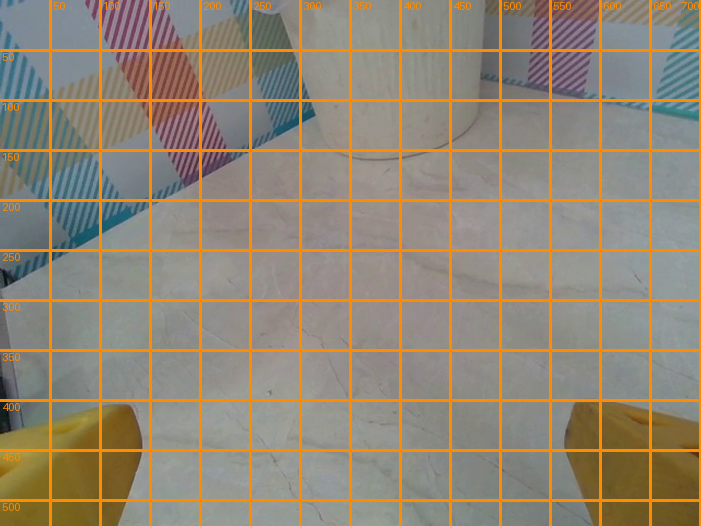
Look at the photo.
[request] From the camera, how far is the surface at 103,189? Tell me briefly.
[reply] Close to 60 cm.
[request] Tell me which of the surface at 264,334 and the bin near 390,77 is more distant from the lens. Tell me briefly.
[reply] The bin near 390,77, it's more distant.
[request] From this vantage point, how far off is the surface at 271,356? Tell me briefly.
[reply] That's 36 cm.
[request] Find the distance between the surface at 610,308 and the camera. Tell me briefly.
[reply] That's 32 cm.
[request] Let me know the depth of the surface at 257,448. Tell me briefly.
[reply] It's about 30 cm away.
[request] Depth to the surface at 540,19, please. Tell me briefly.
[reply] That's 58 cm.
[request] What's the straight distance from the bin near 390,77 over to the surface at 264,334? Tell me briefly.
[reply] ~30 cm
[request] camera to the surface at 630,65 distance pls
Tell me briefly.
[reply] Depth: 53 cm.
